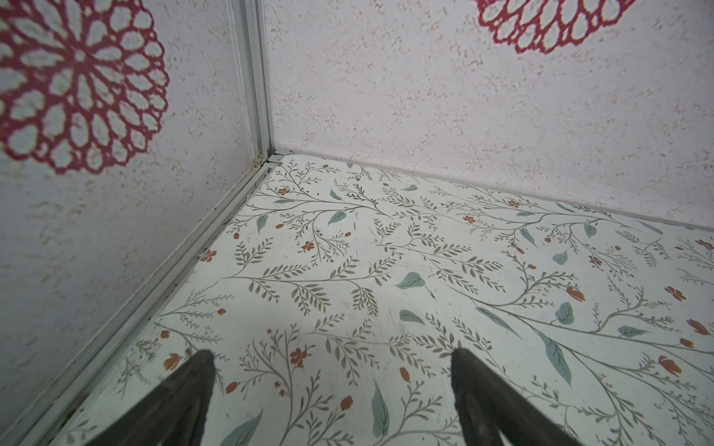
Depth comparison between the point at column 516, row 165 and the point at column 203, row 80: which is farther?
the point at column 516, row 165
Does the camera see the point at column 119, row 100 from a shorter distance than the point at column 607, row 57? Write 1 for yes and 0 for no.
1
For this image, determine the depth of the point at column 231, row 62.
0.373 meters
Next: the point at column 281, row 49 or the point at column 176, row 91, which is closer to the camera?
the point at column 176, row 91
